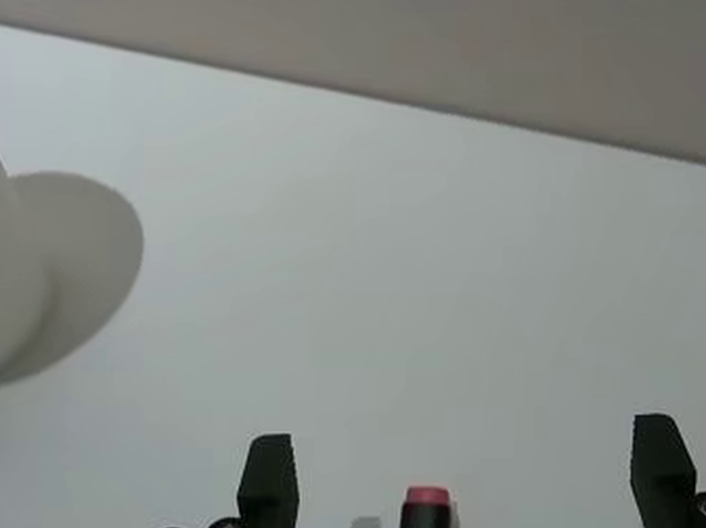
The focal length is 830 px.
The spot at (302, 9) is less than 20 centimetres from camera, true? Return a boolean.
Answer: False
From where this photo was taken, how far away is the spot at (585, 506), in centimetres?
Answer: About 23.4 centimetres
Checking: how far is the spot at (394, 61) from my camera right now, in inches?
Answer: About 12.6 inches
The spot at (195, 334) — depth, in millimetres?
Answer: About 284 millimetres
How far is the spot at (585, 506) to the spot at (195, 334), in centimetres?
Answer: About 13.6 centimetres
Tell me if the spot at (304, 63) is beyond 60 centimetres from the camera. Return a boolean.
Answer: False
